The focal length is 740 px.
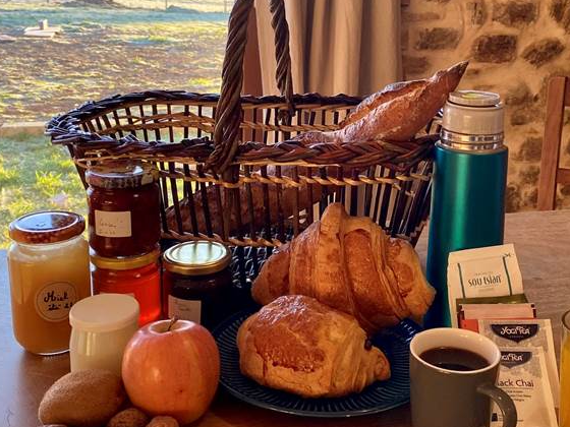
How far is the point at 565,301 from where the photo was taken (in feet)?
3.51

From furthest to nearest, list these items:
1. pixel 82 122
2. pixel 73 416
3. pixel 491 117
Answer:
pixel 82 122, pixel 491 117, pixel 73 416

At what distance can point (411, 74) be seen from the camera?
2.55 meters

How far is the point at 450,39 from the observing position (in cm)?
254

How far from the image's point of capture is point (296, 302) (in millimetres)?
814

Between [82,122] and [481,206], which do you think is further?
[82,122]

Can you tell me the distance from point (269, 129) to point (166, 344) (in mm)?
685

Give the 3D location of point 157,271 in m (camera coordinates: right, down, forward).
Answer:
(-0.16, 0.07, 0.94)

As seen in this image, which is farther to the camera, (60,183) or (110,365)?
(60,183)

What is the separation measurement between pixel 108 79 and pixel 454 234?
217 centimetres

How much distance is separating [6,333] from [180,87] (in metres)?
2.01

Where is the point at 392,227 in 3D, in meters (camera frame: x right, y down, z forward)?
(0.15, 0.02, 1.05)

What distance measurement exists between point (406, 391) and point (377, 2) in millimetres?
1754

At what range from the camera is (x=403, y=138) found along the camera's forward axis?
997 mm

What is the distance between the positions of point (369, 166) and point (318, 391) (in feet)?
0.97

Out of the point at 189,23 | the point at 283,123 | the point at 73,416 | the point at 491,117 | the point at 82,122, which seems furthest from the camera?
the point at 189,23

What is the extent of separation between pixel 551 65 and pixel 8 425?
2.38m

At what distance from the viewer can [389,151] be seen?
0.91 metres

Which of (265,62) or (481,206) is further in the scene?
(265,62)

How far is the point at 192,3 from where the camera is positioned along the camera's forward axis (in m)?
2.82

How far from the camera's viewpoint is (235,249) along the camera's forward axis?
115 cm

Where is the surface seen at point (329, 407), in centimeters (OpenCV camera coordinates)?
(5, 20, 76)

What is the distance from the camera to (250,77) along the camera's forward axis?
2.43 m
